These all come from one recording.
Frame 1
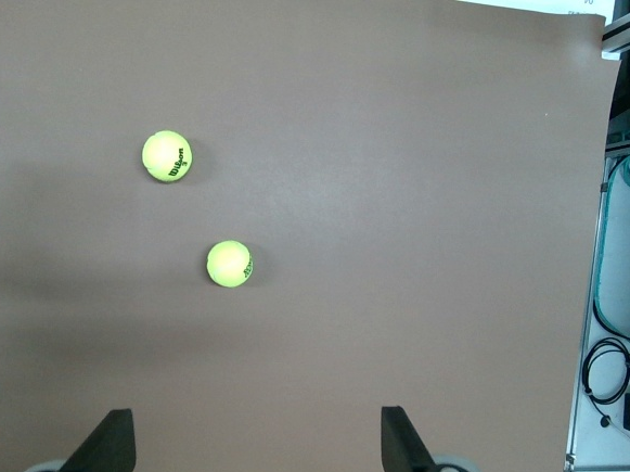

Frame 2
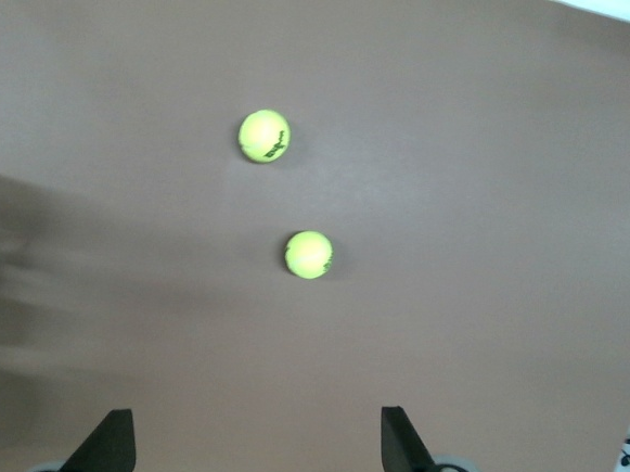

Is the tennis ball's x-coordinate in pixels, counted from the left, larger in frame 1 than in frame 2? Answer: no
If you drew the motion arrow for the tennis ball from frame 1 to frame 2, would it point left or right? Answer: right
